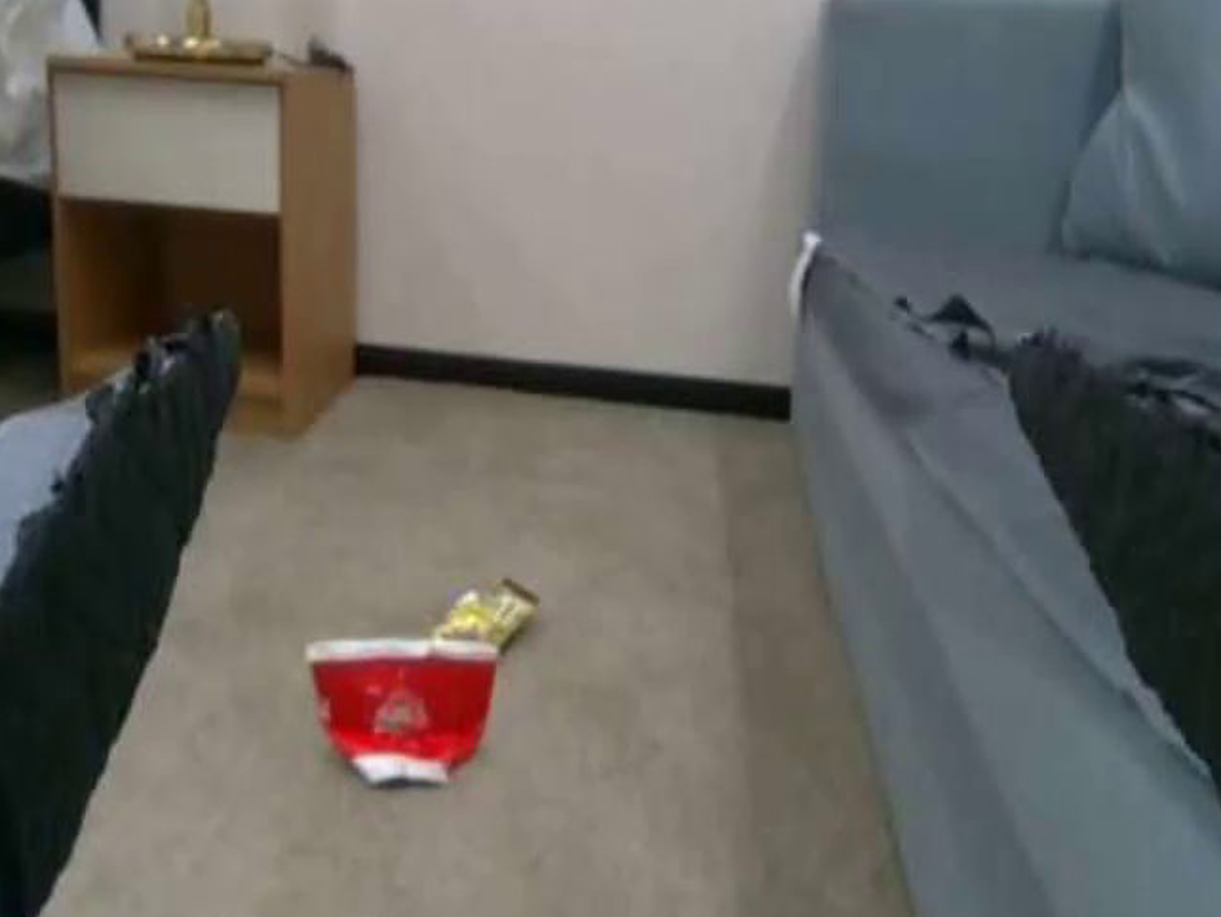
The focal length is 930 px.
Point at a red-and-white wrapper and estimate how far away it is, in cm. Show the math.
Pixel: (406, 702)
Edge pixels: (322, 714), (489, 709)
Size in pixels = sqrt((489 - 322)^2 + (714 - 709)^2) = 167 px
Actual size: about 15.0 cm
Depth = focal length * actual size / size in pixels = 930 * 15.0 / 167 = 83.5 cm
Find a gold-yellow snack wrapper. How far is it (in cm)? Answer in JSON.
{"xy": [514, 611], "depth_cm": 103.1}
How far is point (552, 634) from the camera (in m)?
1.048
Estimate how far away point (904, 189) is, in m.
1.463
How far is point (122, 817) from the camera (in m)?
0.766
